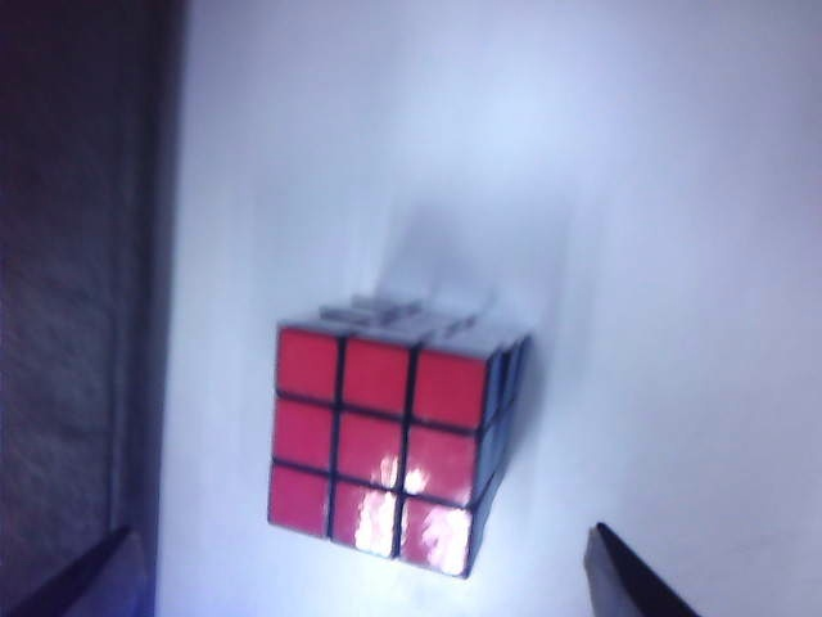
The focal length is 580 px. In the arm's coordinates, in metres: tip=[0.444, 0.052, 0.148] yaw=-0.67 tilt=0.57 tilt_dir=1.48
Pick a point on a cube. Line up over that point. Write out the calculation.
Cube: pixel (398, 391)
Spot straight below the gripper: (450, 446)
Offset right in the picture ~ -0.014 m
Offset up in the picture ~ 0.012 m
Picture right, in the arm's axes = (cos(yaw), sin(yaw)) = (cos(-0.67), sin(-0.67)) = (0.784, -0.621)
Picture up, in the arm's axes = (-sin(yaw), cos(yaw)) = (0.621, 0.784)
Move = offset right * picture right + offset up * picture up = -0.014 * (0.784, -0.621) + 0.012 * (0.621, 0.784) = (-0.004, 0.018) m
Target = tip + move = (0.444, 0.052) + (-0.004, 0.018) = (0.440, 0.070) m
Length of the move = sqrt((-0.004)**2 + 0.018**2) = 0.018 m
Lined up already (within 0.02 m)? 0.018 < 0.02, so yes
